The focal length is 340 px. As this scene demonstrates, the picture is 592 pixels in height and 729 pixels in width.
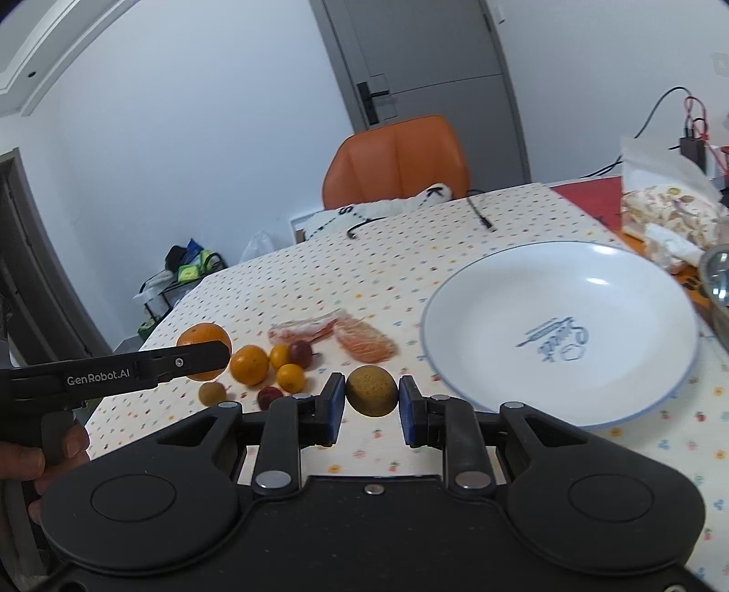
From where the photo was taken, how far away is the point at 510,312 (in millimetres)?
271

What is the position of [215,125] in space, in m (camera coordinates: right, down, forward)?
(-0.881, -0.970, 1.559)

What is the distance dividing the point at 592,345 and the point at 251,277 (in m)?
0.524

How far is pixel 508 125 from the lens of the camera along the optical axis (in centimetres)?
155.3

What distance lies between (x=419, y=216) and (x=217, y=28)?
1.778m

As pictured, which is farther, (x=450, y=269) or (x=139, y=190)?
(x=139, y=190)

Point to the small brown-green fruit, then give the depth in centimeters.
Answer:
(371, 389), 12.7 centimeters

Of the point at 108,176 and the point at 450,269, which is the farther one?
the point at 108,176

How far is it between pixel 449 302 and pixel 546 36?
1.345 m

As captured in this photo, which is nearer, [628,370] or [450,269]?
[628,370]

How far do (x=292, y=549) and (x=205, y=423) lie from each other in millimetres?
50

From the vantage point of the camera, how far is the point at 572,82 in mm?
894

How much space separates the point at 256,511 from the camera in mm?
47

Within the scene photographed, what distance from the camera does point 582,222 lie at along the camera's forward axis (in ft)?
1.238

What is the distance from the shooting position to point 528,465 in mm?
59

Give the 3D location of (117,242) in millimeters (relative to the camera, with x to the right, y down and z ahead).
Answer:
(-1817, -414, 1879)

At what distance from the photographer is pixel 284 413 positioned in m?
0.084

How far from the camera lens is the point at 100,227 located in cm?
181.6
